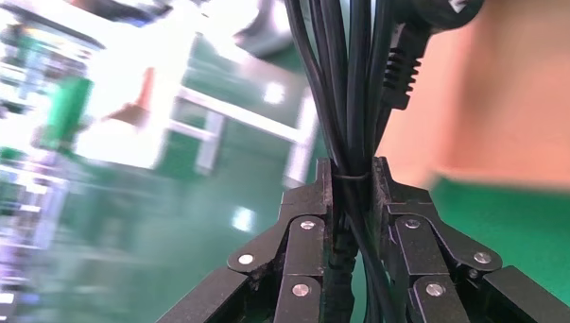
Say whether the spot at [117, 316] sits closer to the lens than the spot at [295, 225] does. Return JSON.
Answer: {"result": false}
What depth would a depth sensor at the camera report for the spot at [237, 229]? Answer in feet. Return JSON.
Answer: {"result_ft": 7.5}
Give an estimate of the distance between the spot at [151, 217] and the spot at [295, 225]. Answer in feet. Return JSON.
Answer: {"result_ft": 10.3}
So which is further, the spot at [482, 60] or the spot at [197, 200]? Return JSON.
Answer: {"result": "spot at [197, 200]"}
